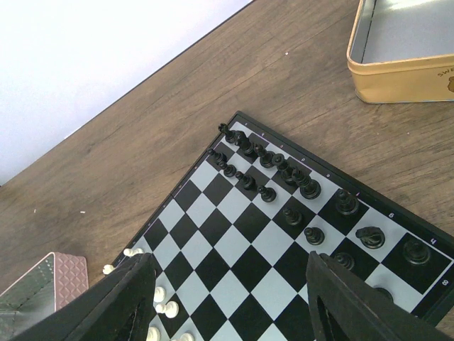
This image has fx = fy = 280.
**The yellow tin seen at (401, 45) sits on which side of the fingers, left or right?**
right

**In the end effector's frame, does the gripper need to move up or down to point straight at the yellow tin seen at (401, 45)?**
up

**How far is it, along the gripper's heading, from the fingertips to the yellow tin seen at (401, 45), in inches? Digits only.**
10.1

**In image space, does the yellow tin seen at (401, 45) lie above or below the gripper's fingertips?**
above

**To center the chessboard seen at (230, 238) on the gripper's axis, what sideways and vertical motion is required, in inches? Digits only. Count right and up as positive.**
0.1, -4.6

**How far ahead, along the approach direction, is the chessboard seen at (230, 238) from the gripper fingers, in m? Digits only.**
0.161

